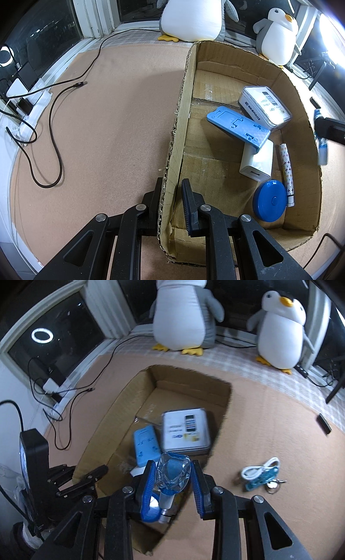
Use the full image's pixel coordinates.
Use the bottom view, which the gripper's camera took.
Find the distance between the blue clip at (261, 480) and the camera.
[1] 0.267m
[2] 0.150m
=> [2] 0.150m
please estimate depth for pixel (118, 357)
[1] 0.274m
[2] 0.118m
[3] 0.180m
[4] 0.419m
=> [4] 0.419m
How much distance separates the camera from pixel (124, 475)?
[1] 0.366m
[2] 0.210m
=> [2] 0.210m
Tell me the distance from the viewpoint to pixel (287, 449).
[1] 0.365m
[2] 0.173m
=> [2] 0.173m
